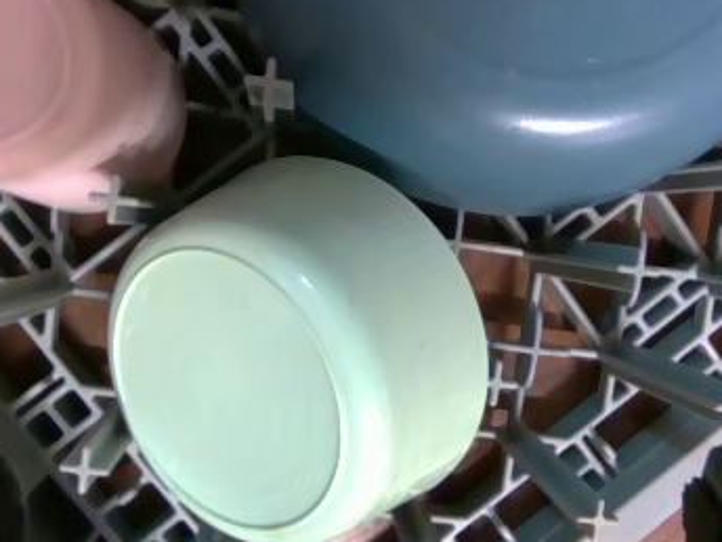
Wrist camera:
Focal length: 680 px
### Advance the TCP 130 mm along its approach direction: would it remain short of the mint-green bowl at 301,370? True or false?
false

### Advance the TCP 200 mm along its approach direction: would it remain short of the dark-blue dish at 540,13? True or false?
false

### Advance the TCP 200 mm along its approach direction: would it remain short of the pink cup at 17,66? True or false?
false

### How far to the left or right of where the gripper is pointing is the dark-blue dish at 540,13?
52 mm right

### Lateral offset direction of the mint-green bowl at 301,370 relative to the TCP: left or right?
left

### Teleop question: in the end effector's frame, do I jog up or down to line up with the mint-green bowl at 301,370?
down

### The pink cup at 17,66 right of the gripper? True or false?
false

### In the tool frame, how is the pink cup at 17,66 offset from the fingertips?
79 mm left / 46 mm up / 95 mm forward

